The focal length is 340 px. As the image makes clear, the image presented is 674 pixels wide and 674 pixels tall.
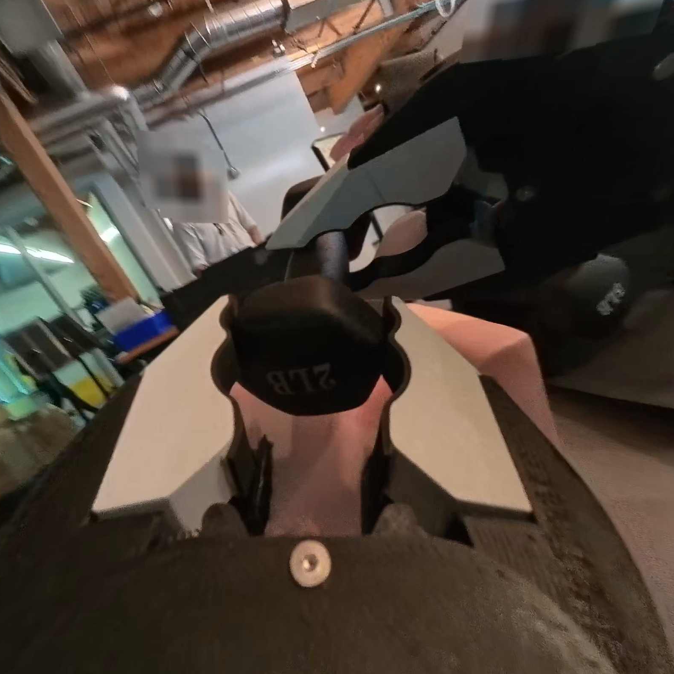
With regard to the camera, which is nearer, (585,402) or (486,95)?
(486,95)

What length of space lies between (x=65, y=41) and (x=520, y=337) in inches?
179.63

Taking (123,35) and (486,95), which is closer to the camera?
(486,95)

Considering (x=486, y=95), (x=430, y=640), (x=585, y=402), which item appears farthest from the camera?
(x=585, y=402)

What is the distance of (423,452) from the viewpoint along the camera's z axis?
7.3cm

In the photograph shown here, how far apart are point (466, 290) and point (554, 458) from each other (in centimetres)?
10.5

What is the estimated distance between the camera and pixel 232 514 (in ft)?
0.192

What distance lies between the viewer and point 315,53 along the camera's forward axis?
13.934 feet

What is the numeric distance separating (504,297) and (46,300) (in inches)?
188.98

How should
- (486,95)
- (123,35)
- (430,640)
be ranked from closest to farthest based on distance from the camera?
(430,640) < (486,95) < (123,35)

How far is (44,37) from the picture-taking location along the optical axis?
1.823 metres

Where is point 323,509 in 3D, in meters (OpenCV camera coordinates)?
(-0.009, 0.109, 0.218)

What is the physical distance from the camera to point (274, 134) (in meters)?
4.483

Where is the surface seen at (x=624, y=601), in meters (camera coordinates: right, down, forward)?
(0.042, 0.039, 0.054)

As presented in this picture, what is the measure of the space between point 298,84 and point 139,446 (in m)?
5.622

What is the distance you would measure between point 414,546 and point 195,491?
40 mm

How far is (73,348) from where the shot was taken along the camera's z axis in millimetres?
2102

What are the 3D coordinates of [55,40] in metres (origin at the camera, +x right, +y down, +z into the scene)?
(-1.674, -1.763, 1.886)

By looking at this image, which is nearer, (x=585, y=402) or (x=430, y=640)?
(x=430, y=640)

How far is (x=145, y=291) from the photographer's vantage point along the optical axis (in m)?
3.809

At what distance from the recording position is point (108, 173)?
11.106 feet

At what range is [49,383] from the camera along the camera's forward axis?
2027 mm

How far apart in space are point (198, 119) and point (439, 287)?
512.2 centimetres
